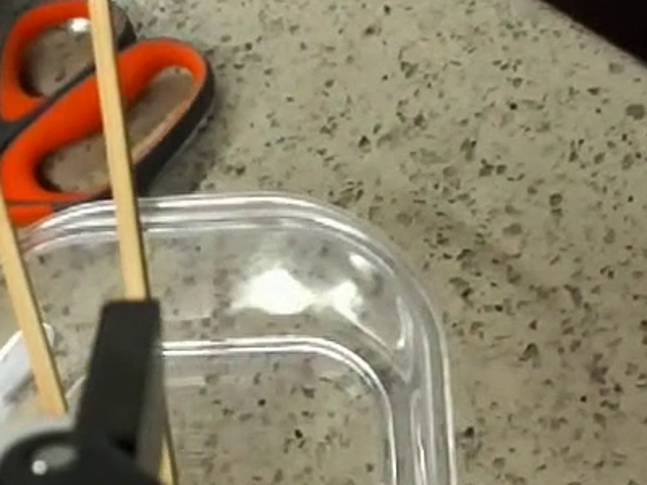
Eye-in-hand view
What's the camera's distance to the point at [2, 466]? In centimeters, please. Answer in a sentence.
Looking through the camera, the point at [2, 466] is about 11.4 cm away.
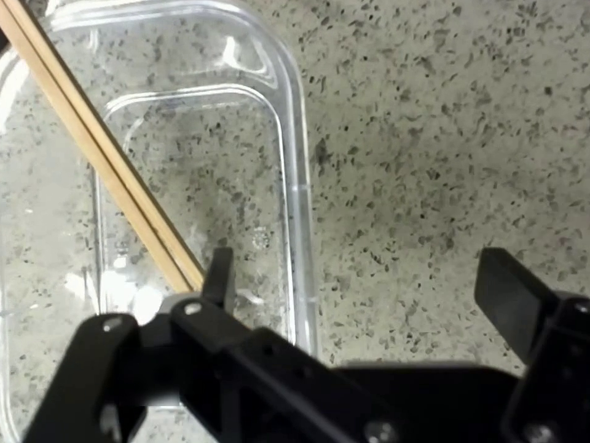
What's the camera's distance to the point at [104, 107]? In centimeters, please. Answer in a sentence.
Looking through the camera, the point at [104, 107] is about 23.2 cm away.
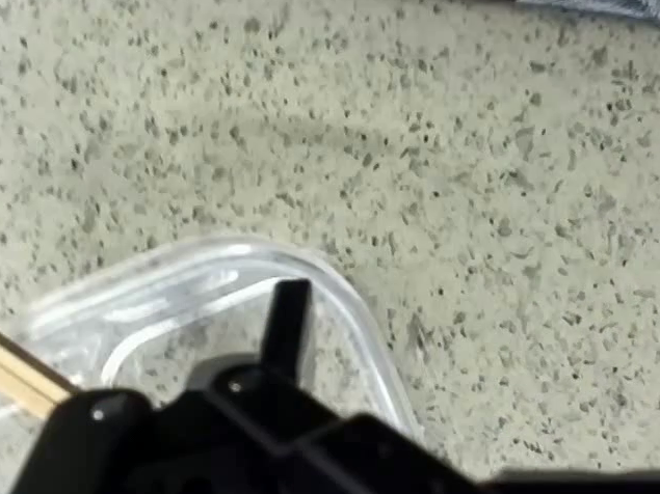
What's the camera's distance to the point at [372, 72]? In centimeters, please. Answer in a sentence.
Looking through the camera, the point at [372, 72] is about 26.8 cm away.
